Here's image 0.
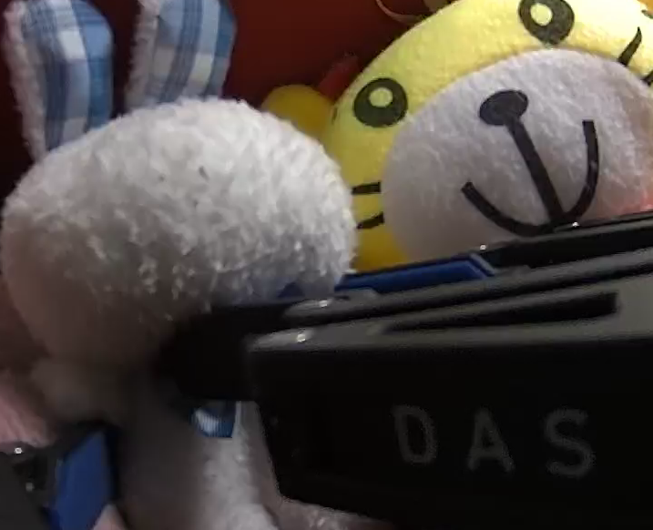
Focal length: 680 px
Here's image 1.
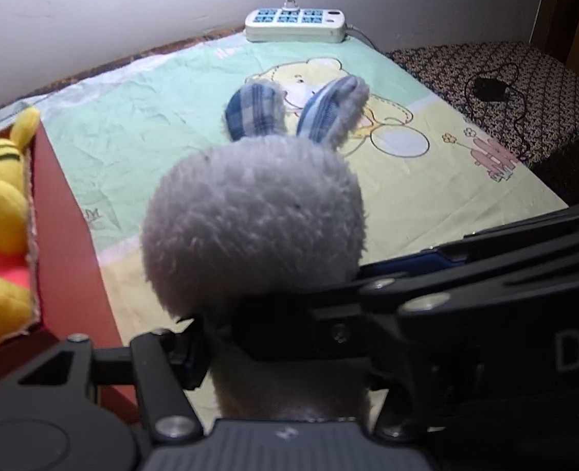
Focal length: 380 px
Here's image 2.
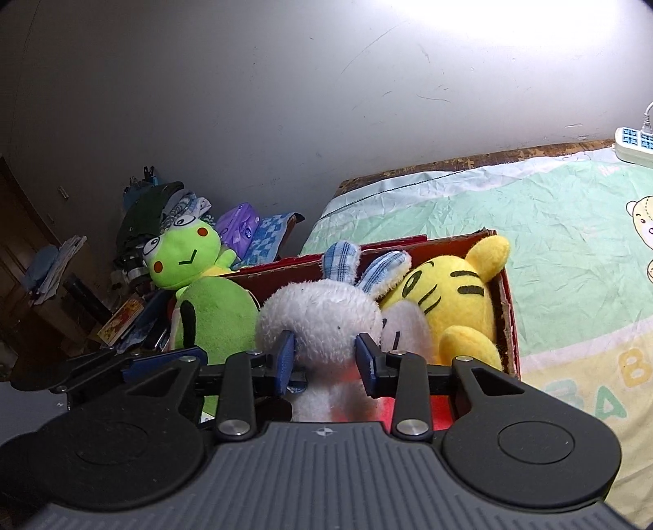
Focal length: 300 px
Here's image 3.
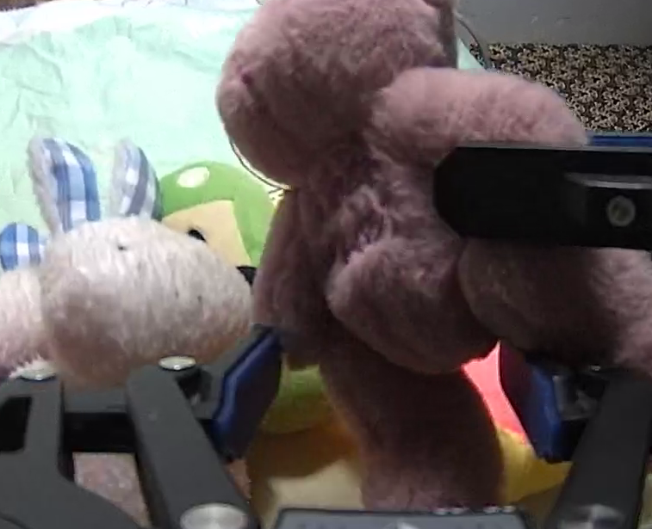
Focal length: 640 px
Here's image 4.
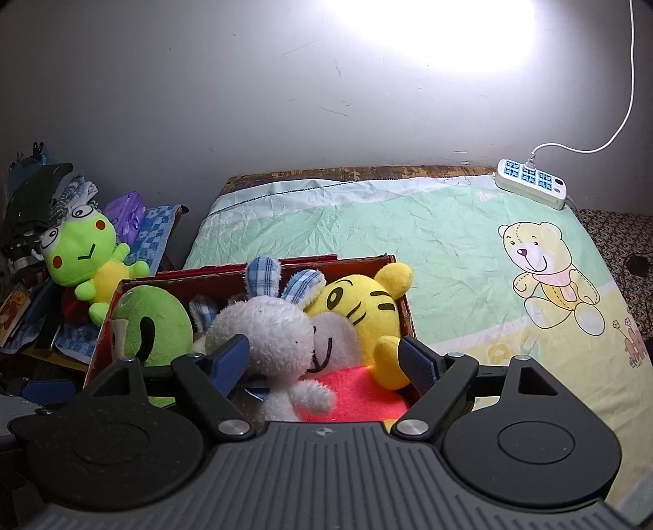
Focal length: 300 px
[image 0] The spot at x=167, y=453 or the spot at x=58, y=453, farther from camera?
The spot at x=167, y=453

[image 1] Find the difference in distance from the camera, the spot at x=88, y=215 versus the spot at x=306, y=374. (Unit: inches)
9.3 inches

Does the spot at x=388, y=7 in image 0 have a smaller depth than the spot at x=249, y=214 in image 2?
Yep

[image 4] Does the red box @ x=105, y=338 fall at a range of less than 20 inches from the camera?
Yep

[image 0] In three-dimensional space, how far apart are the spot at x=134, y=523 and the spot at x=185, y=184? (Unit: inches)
2.7 inches

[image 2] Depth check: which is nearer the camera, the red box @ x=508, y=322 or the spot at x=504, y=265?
The red box @ x=508, y=322

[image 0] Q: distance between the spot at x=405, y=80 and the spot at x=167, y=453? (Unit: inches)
4.5 inches

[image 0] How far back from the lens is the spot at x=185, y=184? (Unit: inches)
4.9 inches

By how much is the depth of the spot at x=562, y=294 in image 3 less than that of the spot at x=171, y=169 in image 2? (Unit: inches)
28.8 inches

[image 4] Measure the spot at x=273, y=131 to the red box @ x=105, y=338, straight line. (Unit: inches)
20.8 inches

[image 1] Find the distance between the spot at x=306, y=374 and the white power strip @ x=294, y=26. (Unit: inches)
23.8 inches

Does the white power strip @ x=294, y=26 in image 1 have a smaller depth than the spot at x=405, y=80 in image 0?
Nope

